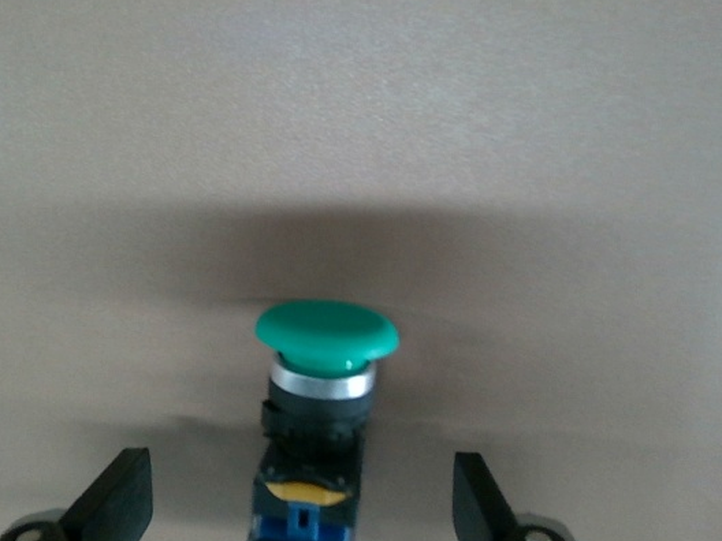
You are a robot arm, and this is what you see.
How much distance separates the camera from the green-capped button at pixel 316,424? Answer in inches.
5.3 in.
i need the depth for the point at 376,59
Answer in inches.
Roughly 5.8 in.
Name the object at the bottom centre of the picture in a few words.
A green mushroom-head push button
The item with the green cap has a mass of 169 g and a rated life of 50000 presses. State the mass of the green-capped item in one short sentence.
The green-capped item has a mass of 169 g.
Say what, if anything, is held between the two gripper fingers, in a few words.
Nothing is gripped
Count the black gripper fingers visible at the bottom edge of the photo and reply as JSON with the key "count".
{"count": 2}
